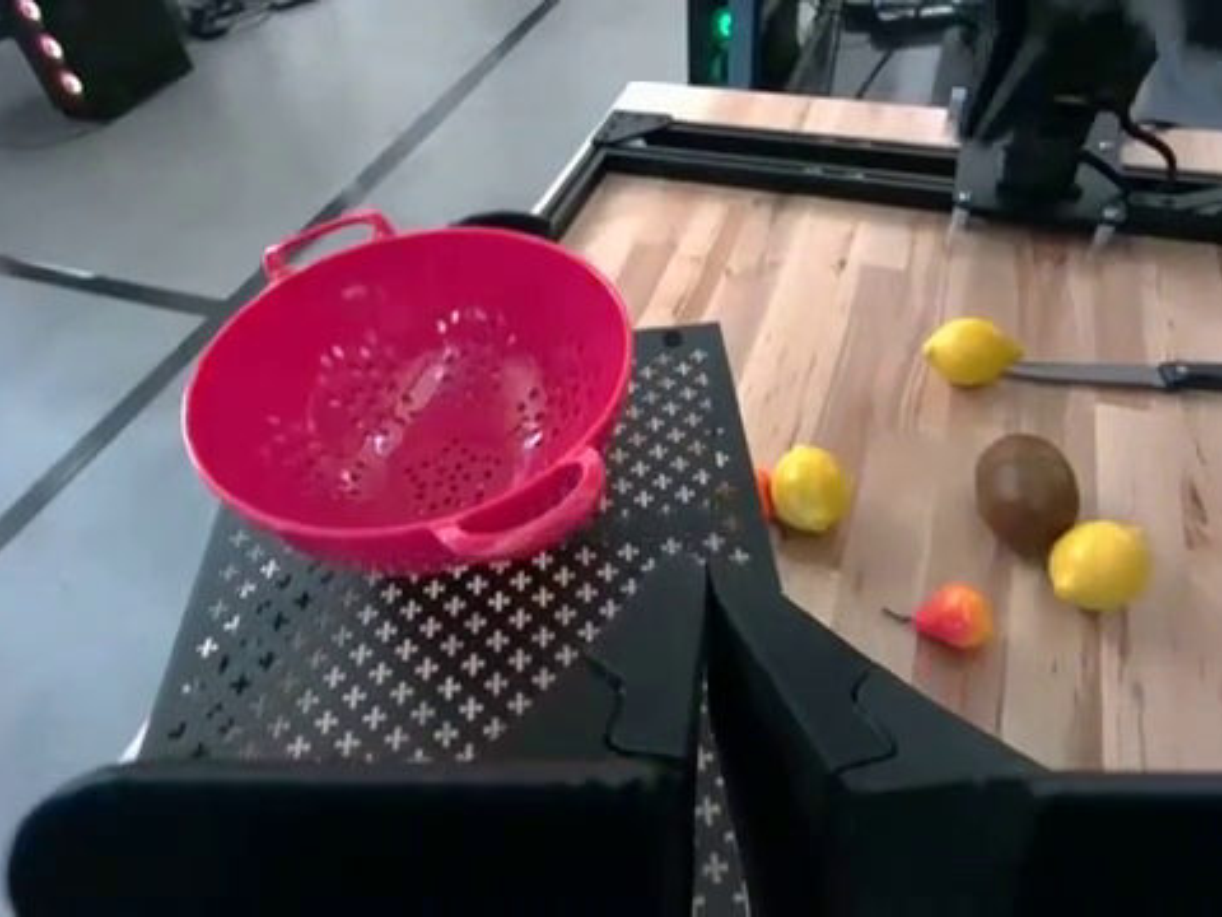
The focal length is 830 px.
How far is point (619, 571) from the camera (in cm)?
30.3
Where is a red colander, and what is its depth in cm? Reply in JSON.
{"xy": [408, 390], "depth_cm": 34.2}
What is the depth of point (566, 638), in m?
0.285
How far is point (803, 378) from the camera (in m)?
0.564
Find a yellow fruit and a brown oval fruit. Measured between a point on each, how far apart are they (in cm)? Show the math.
Yellow fruit: at (1098, 556), depth ≈ 40.8 cm
Brown oval fruit: at (1024, 472), depth ≈ 44.0 cm
Gap in the image plane ≈ 4.7 cm
Depth gap = 44.0 − 40.8 = 3.2 cm
Total distance = √(gap in the image plane² + depth gap²) = √(4.7² + 3.2²) = 5.7 cm
